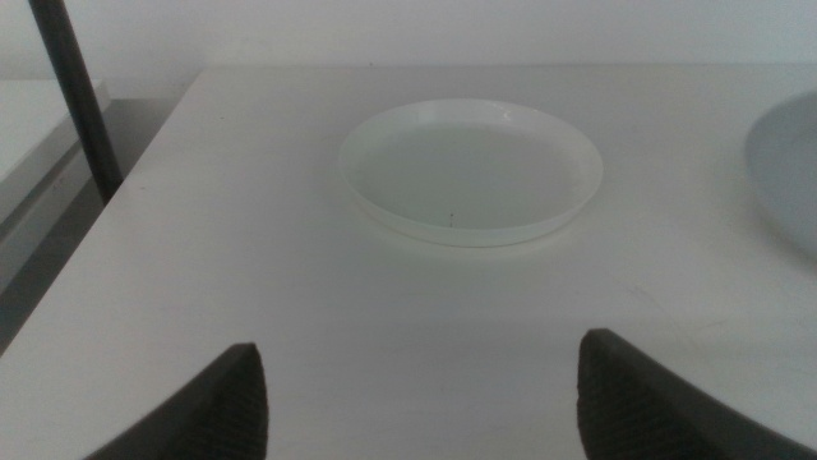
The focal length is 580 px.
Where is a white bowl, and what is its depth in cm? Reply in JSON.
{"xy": [472, 171], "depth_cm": 42.2}
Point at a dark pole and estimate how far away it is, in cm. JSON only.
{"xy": [97, 142], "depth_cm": 40.1}
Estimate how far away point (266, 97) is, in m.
0.541
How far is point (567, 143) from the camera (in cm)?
43.7
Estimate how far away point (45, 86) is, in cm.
55.5
